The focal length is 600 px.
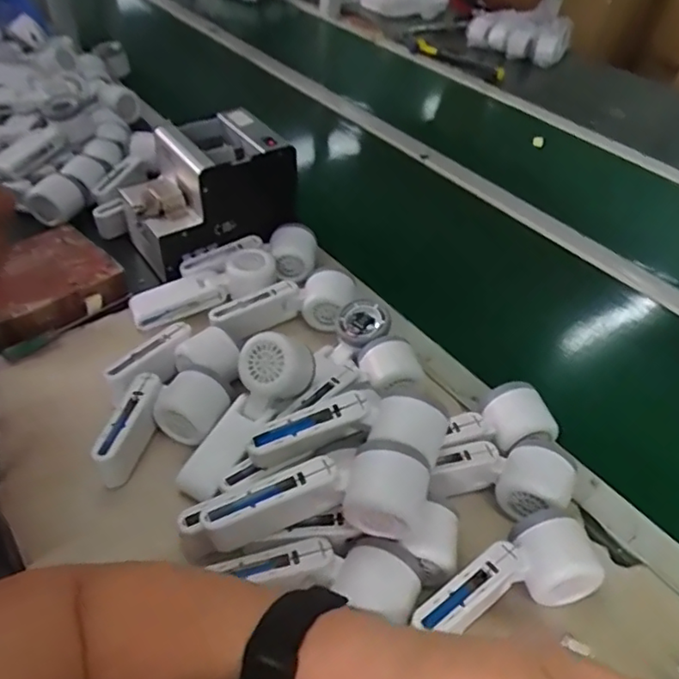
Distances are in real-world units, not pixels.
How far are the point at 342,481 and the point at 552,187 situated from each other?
126.9 cm

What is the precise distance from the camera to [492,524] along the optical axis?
525mm

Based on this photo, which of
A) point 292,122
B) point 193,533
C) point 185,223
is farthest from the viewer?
point 292,122

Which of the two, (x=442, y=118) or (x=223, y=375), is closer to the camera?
(x=223, y=375)

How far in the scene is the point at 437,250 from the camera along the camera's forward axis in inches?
40.41

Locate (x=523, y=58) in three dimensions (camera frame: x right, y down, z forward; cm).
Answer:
(38.5, -58.8, 125.1)

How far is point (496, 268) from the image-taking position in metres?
1.103

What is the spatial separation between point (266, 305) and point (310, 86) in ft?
2.468

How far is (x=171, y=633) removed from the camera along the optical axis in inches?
10.92

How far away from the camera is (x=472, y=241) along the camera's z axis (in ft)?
3.479

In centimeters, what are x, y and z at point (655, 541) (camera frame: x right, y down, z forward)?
(26.6, 17.0, 50.3)

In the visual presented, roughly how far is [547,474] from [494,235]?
2.161 feet

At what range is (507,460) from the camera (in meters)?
0.516

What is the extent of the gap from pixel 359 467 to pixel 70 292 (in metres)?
0.367

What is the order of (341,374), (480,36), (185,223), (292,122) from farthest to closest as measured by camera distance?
(292,122)
(480,36)
(185,223)
(341,374)

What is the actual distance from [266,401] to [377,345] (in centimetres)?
12.8

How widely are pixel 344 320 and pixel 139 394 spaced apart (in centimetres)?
20.7

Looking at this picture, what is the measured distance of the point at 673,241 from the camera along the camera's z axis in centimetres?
151.3

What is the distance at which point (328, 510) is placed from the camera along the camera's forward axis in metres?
0.453

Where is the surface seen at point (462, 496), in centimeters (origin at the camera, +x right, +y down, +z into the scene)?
(10.8, 13.8, 52.4)

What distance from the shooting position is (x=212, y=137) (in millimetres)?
676

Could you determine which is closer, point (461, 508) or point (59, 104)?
point (461, 508)

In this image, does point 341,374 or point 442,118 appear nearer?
point 341,374
